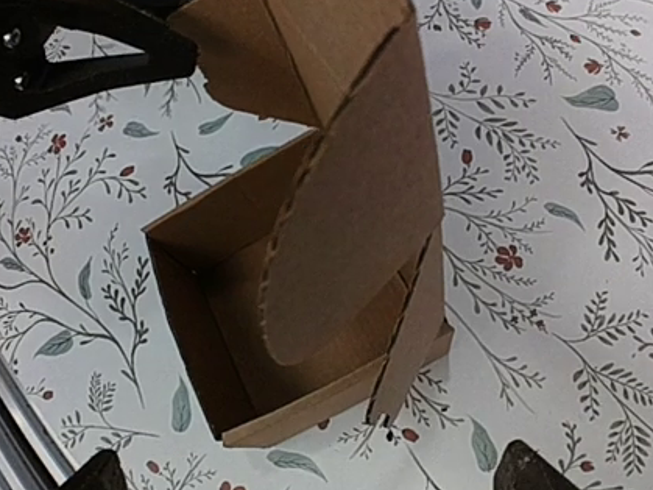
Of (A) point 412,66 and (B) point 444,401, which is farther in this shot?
(B) point 444,401

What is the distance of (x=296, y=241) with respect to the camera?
66 millimetres

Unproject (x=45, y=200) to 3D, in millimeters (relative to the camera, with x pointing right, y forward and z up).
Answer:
(-203, 348, 30)

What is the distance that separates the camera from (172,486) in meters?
0.255

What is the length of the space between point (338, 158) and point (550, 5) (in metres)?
0.328

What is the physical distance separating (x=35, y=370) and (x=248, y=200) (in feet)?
0.606

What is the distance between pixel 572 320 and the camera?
0.241 m

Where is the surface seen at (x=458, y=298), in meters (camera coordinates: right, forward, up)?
(0.066, 0.259, -0.027)

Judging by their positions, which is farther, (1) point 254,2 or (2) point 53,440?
(2) point 53,440

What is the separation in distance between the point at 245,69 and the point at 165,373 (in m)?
0.172

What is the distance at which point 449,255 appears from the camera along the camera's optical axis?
10.54 inches

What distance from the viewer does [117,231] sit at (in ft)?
1.056

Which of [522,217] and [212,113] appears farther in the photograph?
[212,113]

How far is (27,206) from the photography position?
350 millimetres

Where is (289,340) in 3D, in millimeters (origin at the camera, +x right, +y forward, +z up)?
(-6, 85, -15)

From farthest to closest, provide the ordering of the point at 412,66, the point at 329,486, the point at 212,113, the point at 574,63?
the point at 212,113 > the point at 574,63 > the point at 329,486 > the point at 412,66

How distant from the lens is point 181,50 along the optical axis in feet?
0.528

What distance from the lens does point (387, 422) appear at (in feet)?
0.806

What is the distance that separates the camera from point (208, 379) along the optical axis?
222 millimetres

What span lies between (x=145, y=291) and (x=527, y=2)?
0.309 metres

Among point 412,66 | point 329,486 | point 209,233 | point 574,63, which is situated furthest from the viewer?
point 574,63

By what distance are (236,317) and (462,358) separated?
0.118 metres

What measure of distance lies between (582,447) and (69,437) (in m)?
0.277
